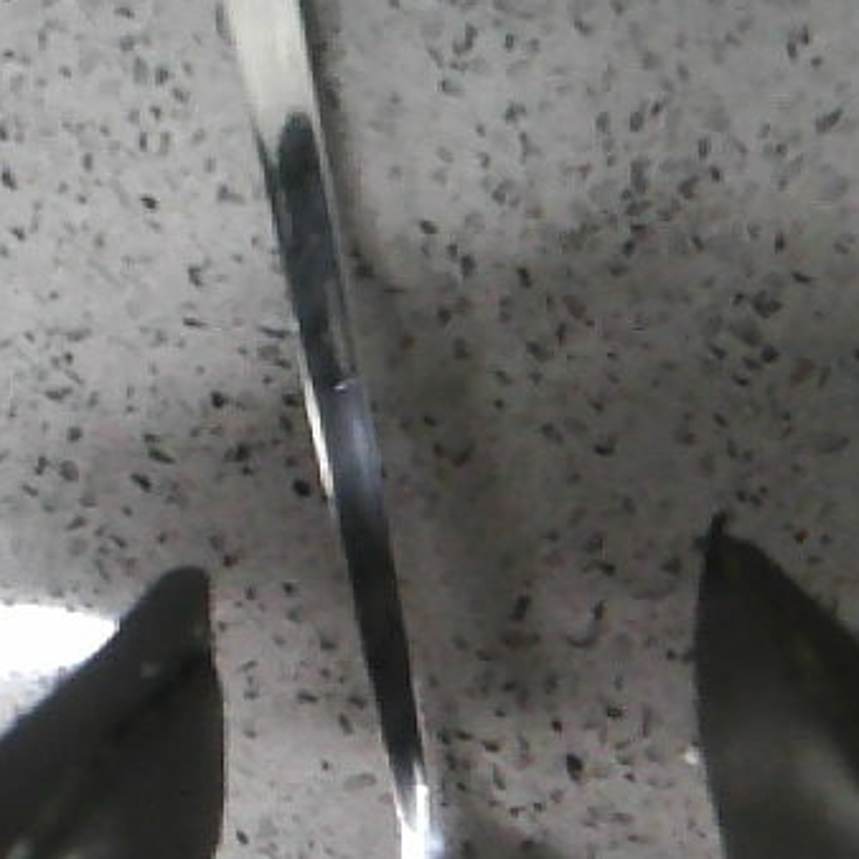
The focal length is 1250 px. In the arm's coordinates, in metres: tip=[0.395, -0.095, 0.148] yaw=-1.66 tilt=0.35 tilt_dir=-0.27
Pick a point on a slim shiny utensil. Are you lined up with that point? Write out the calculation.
Slim shiny utensil: pixel (306, 247)
Spot straight below the gripper: (448, 565)
Offset right in the picture ~ -0.016 m
Offset up in the picture ~ 0.039 m
Picture right, in the arm's axes = (cos(yaw), sin(yaw)) = (cos(-1.66), sin(-1.66)) = (-0.089, -0.996)
Picture up, in the arm's axes = (-sin(yaw), cos(yaw)) = (0.996, -0.089)
Move = offset right * picture right + offset up * picture up = -0.016 * (-0.089, -0.996) + 0.039 * (0.996, -0.089) = (0.040, 0.012) m
Target = tip + move = (0.395, -0.095) + (0.040, 0.012) = (0.435, -0.083) m
Distance to move = sqrt(0.040**2 + 0.012**2) = 0.042 m
Lined up (within 0.02 m)? 0.042 >= 0.02, so no
